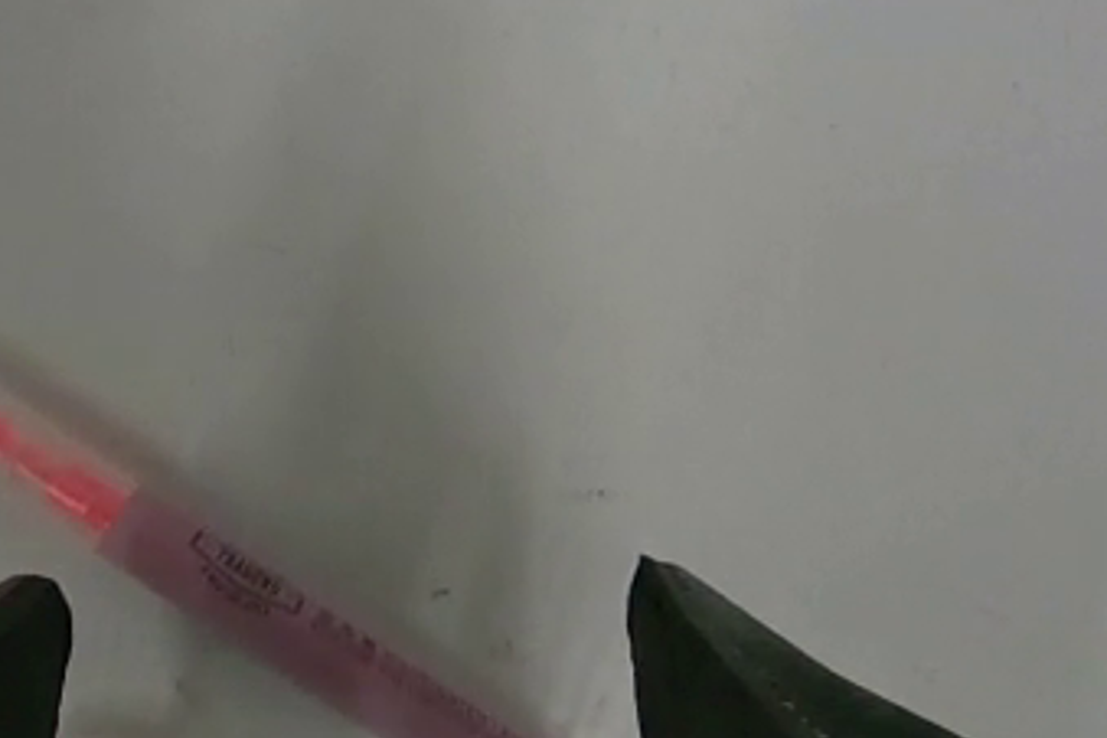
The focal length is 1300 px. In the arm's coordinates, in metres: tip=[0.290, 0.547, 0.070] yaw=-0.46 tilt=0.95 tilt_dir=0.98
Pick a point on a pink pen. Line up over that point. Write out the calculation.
Pink pen: pixel (240, 589)
Spot straight below the gripper: (313, 585)
Gap right in the image ≈ -0.010 m
Gap up in the image ≈ 0.000 m
Image right, in the arm's axes = (cos(yaw), sin(yaw)) = (cos(-0.46), sin(-0.46)) = (0.896, -0.444)
Image up, in the arm's axes = (-sin(yaw), cos(yaw)) = (0.444, 0.896)
Move = gap right · image right + gap up · image up = -0.010 · (0.896, -0.444) + 0.000 · (0.444, 0.896) = (-0.009, 0.004) m
Target = tip + move = (0.290, 0.547) + (-0.009, 0.004) = (0.281, 0.551) m
Length of the move = √((-0.009)² + 0.004²) = 0.010 m
Already lined up (within 0.02 m)? 0.010 < 0.02, so yes
